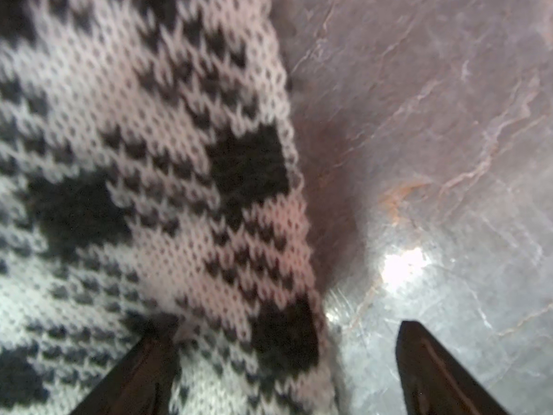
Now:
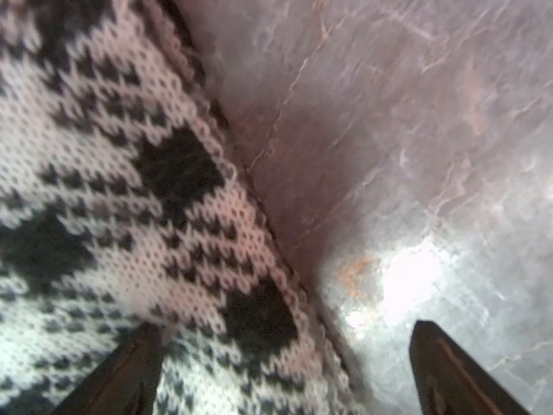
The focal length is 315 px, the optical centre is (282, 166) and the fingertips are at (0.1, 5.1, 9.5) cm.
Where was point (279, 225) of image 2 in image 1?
[320, 141]
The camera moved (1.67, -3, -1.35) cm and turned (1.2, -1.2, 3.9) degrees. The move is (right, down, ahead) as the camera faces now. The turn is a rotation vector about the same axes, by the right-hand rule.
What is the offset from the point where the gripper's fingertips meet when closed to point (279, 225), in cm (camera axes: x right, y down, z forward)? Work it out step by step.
In image 1: (320, 141)
Lens distortion: small
With the camera's turn undone = (320, 141) rotated by (-1.2, 1.2, -3.9) degrees = (325, 145)
Disparity in y = 145 - 225 = -80 px
Pixels from centre = 145 - 166 = -21 px
Depth = (focal length × move down - pixels from centre × move ahead) / disparity = (315 × (-3) - (-21) × (-1.35)) / (-80) = (-945 - 28.35) / (-80) = -973.35 / (-80) = 12.2 cm
Right of the camera ≈ -0.1 cm
Down from the camera ≈ 2.1 cm
From the fingertips = (right, down, depth) - fingertips = (-0.1, 2.1, 12.2) - (0.1, 5.1, 9.5) = (-0.2, -3.0, 2.7) cm
If I closed now, would that point be between the fingertips? no
